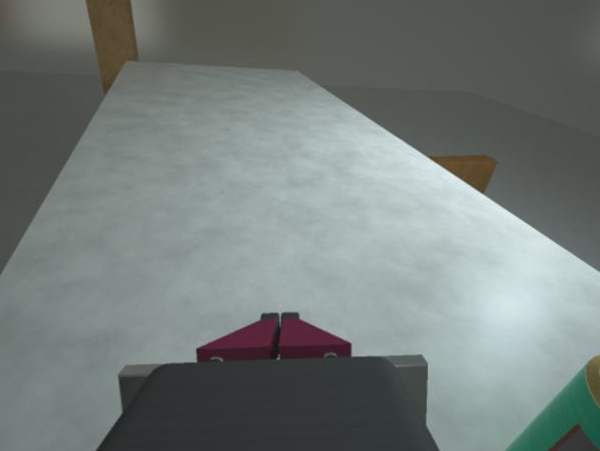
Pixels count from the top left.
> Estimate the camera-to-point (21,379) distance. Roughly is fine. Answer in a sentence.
Point (21,379) has a depth from the camera of 261 millimeters.
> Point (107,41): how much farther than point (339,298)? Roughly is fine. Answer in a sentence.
The front-to-back separation from point (339,298) back to point (107,41) is 1278 millimeters.
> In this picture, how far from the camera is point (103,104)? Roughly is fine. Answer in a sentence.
Point (103,104) is at a depth of 844 millimeters.
